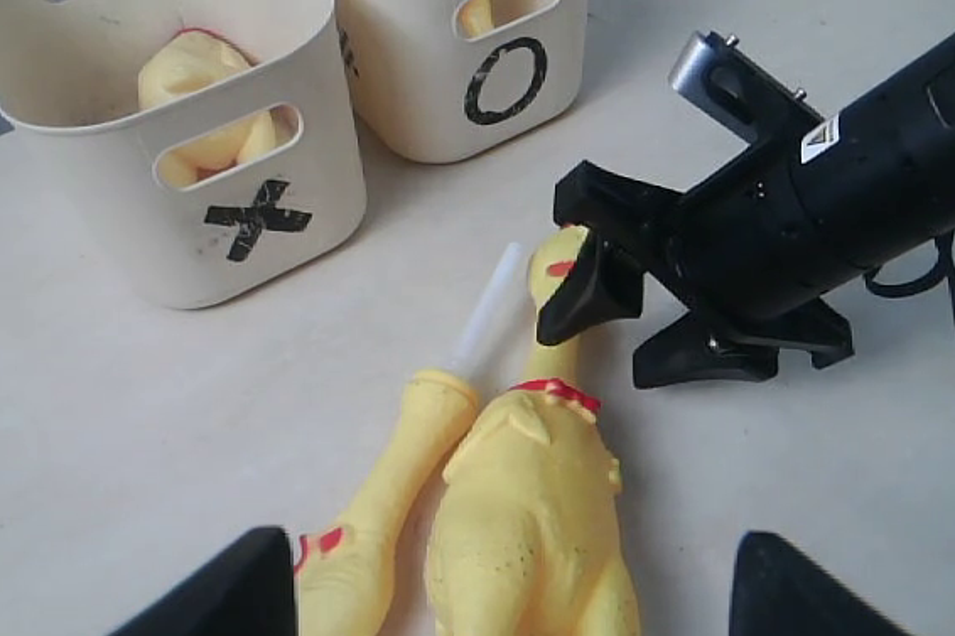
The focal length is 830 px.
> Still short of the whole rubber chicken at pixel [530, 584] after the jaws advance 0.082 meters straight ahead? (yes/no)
Yes.
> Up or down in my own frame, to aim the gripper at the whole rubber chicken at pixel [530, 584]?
Down.
